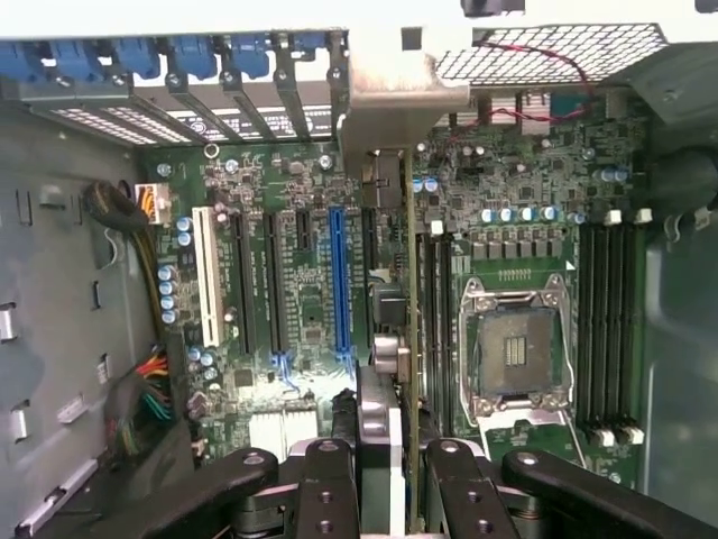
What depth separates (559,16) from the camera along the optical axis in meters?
0.129

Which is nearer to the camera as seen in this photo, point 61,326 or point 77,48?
point 77,48

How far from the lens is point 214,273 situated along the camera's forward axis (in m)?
0.273

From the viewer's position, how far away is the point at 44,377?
180 millimetres

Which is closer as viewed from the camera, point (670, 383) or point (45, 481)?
point (45, 481)

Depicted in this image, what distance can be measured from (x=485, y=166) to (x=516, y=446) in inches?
7.56

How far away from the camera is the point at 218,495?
8.6cm

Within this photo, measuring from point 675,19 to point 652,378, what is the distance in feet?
0.772

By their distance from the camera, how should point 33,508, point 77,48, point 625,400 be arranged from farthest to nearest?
point 625,400 → point 33,508 → point 77,48

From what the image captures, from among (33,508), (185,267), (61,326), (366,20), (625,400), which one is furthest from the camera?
(625,400)

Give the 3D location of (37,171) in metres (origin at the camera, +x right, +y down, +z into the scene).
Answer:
(-0.133, -0.043, 0.182)

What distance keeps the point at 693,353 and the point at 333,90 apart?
0.256 metres

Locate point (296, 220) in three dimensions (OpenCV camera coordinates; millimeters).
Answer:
(-38, -33, 275)

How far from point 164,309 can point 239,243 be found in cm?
6.3

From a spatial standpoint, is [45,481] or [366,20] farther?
[45,481]

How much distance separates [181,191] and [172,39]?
13.5cm

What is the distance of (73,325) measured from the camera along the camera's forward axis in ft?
0.664

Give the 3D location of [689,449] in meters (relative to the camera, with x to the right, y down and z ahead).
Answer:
(0.202, 0.107, 0.267)

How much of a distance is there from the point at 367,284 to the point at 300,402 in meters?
0.090

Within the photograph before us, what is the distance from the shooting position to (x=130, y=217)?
0.225 m

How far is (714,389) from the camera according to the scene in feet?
0.806

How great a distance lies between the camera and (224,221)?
0.270 m

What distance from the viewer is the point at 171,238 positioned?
0.908 ft
